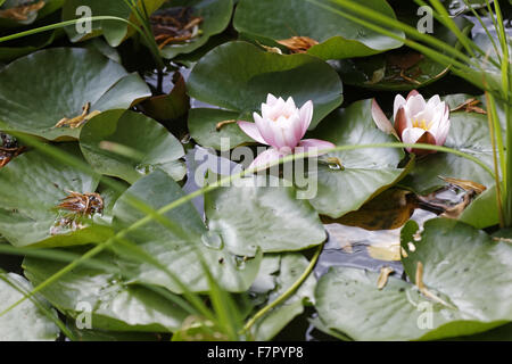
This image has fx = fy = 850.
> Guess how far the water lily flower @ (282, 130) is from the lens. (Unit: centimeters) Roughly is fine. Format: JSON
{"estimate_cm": 100}
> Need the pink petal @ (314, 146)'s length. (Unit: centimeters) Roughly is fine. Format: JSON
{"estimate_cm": 5}
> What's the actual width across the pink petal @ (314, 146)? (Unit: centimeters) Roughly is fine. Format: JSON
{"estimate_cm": 2}
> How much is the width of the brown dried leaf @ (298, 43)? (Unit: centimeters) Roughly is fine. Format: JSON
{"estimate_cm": 2}
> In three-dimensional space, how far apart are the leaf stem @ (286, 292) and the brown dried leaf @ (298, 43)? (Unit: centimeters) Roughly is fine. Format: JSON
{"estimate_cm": 39}
